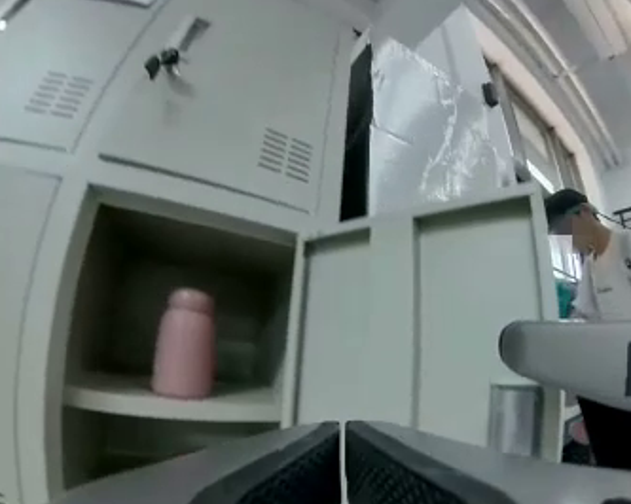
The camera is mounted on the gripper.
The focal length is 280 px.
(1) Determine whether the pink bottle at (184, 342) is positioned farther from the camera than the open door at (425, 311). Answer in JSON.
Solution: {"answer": true}
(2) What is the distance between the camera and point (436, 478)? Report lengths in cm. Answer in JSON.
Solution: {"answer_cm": 5}
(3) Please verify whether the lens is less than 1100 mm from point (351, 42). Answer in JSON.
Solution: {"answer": true}
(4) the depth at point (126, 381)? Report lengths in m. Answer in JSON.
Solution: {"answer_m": 0.36}
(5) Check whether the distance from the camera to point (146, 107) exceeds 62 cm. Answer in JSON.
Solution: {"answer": false}
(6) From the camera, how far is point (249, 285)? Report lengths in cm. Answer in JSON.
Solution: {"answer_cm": 67}
